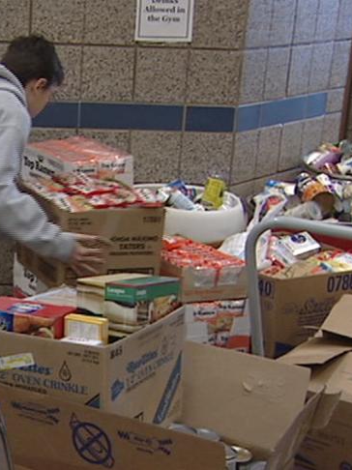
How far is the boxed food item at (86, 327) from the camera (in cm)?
189.6
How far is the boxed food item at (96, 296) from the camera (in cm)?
200.4
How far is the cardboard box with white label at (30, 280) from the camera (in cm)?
295.5
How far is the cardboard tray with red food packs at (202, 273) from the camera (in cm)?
274.4
